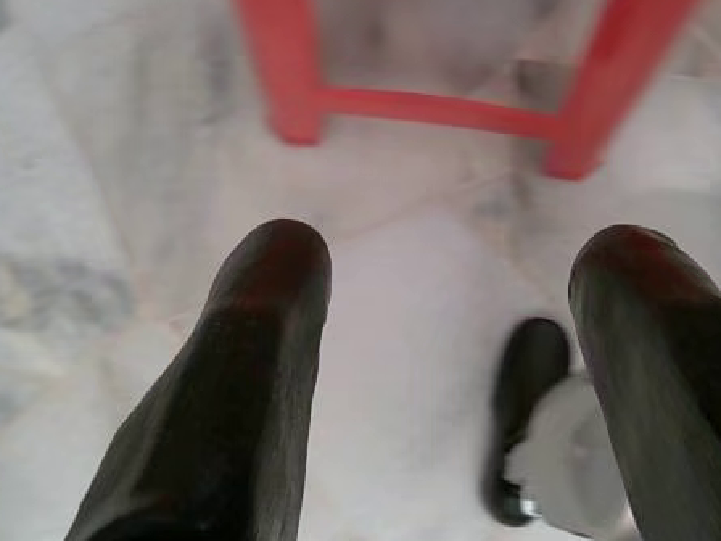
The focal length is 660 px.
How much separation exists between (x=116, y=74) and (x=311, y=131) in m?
0.23

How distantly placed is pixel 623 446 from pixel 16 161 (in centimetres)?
75.6

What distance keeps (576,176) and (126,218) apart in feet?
1.53

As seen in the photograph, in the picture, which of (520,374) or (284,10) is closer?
(284,10)

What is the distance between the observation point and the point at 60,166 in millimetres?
709

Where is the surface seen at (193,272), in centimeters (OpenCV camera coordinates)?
(-16.8, 0.1, 68.4)

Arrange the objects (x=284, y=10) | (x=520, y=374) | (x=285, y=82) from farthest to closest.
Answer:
(x=520, y=374)
(x=285, y=82)
(x=284, y=10)

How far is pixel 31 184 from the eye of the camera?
71.0 centimetres

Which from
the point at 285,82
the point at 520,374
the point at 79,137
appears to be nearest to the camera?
the point at 285,82

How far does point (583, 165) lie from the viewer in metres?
0.63

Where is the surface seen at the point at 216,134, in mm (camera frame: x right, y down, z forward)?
(-150, -144, 694)

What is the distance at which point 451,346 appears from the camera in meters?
0.66

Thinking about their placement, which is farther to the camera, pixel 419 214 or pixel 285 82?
pixel 419 214

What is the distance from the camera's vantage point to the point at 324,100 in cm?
57.2

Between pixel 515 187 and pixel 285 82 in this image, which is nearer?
pixel 285 82

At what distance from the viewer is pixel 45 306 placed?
698 millimetres

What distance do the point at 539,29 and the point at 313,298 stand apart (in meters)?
0.68

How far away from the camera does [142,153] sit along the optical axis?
2.299ft

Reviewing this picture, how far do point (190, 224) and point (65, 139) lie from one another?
0.551ft

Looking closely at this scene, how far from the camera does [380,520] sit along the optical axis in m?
0.65

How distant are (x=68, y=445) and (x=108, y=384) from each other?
72 mm

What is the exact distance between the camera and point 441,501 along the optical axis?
64.5 centimetres

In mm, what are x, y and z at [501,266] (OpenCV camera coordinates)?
(143, -5, 657)
